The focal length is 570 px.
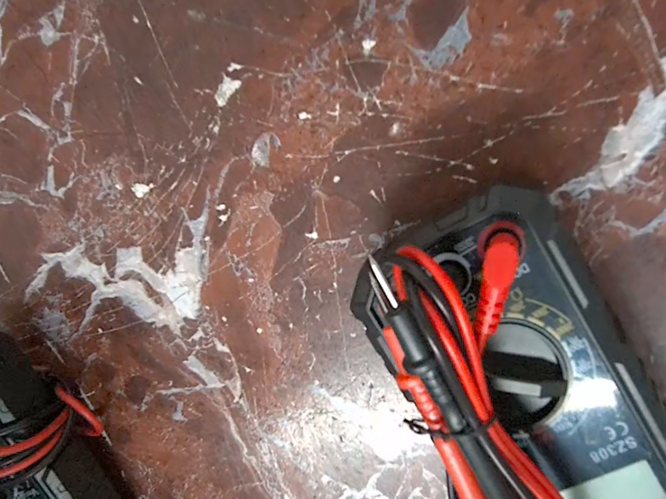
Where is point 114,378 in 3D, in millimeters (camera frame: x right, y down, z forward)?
(-92, 52, 250)

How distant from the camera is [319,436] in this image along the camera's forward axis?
226mm

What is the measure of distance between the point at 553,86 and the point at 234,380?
15.5 cm

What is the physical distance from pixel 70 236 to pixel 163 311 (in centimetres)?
4.7

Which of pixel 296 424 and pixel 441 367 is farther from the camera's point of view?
pixel 296 424

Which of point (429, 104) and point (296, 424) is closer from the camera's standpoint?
point (429, 104)

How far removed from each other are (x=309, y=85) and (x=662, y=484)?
0.157m

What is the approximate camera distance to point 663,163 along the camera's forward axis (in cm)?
16.2

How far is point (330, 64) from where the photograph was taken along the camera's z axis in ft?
0.612

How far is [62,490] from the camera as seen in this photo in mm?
233

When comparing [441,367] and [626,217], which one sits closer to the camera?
[441,367]

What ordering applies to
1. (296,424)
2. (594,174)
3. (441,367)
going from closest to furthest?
(441,367)
(594,174)
(296,424)

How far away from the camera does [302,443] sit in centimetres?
22.9

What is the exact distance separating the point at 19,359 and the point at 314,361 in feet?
0.378

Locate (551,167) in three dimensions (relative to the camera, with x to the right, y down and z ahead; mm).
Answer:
(68, -23, 173)

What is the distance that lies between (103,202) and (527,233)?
160 millimetres

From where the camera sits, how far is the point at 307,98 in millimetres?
192

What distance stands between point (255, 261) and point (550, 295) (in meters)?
0.107

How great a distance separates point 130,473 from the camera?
26.3 centimetres

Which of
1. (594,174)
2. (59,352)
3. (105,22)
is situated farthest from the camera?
(59,352)

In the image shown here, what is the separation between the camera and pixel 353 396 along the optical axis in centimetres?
21.6

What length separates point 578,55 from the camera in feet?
0.533

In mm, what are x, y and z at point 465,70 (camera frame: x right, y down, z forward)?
(41, -51, 174)
